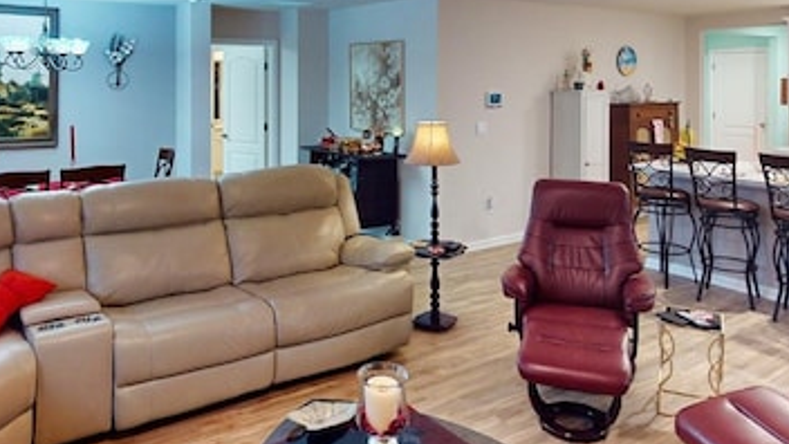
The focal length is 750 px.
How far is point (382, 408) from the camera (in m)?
2.23
